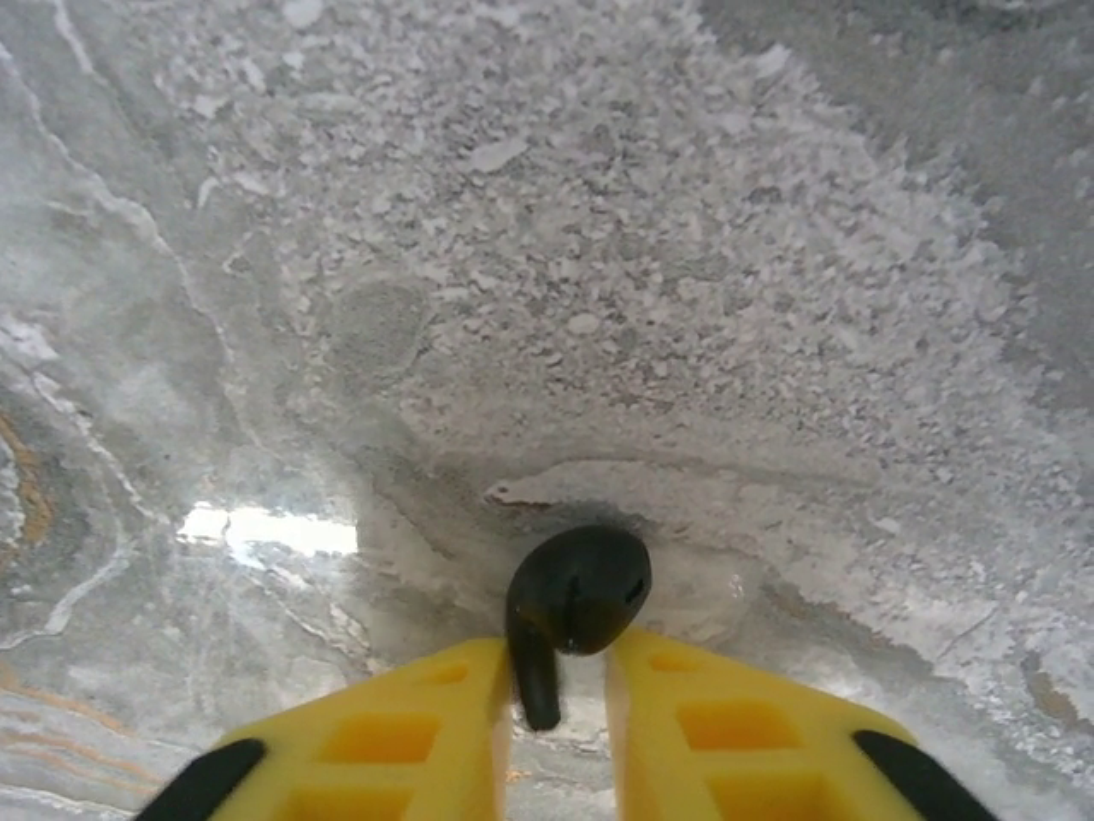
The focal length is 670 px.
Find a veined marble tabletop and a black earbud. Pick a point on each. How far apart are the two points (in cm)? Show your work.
Veined marble tabletop: at (511, 255), depth ≈ 7.4 cm
Black earbud: at (575, 599), depth ≈ 7.9 cm
Difference across the image ≈ 4.0 cm
Depth difference = 7.9 − 7.4 = 0.5 cm
Total distance = √(difference across the image² + depth difference²) = √(4.0² + 0.5²) = 4.0 cm
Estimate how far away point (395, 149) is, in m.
0.07
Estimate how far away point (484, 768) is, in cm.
6.7
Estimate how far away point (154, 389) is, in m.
0.08
